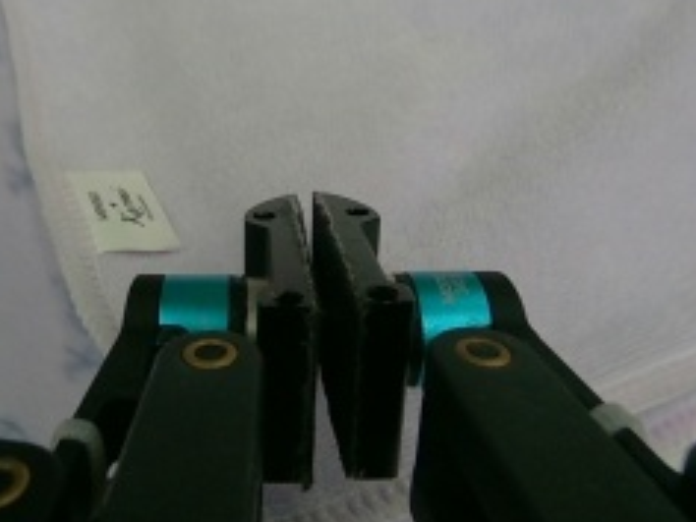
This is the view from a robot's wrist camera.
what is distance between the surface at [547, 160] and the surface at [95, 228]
~11.1 centimeters.
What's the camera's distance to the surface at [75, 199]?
~15.2 centimeters.
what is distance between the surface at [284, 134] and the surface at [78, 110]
~5.8 centimeters.
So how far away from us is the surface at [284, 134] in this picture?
~16.5 centimeters.
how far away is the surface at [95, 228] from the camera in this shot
~14.7 centimeters.
